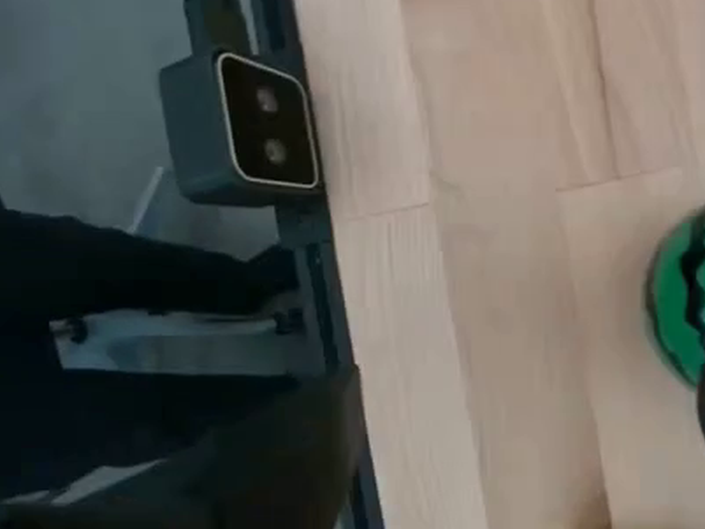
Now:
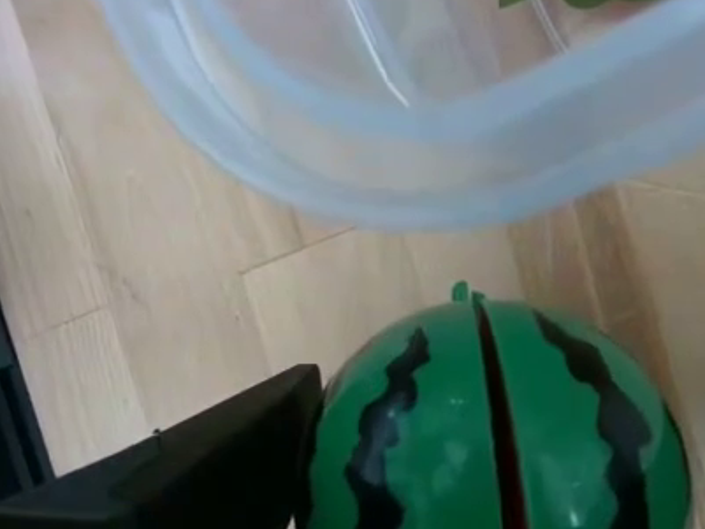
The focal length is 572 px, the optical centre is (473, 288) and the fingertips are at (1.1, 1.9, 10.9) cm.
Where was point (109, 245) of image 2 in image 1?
[444, 158]
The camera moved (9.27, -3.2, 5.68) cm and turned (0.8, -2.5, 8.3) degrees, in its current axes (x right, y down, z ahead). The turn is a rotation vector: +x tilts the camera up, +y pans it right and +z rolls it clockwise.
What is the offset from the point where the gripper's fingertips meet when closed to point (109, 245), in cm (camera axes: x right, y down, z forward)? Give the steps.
Same point in image 1: (444, 158)
Lens distortion: small
With the camera's turn undone = (444, 158) rotated by (-0.8, 2.5, -8.3) degrees = (451, 170)
Disparity in x = 451 − 109 = 342 px
Pixels from centre = 451 − 473 = -22 px
Depth = (focal length × move right − pixels from centre × move ahead) ÷ disparity = (572 × 9.27 − (-22) × 5.68) ÷ 342 = (5302.44 − (-124.96)) ÷ 342 = 5427.4 ÷ 342 = 15.9 cm
Right of the camera = (x − centre x) × depth ÷ focal length = (109 − 473) × 15.9 ÷ 572 = -10.1 cm
Down from the camera = (y − centre y) × depth ÷ focal length = (245 − 288) × 15.9 ÷ 572 = -1.2 cm
Offset = (right, down, depth) − fingertips = (-10.1, -1.2, 15.9) − (1.1, 1.9, 10.9) = (-11.2, -3.1, 5.0) cm
Between the fingers? no
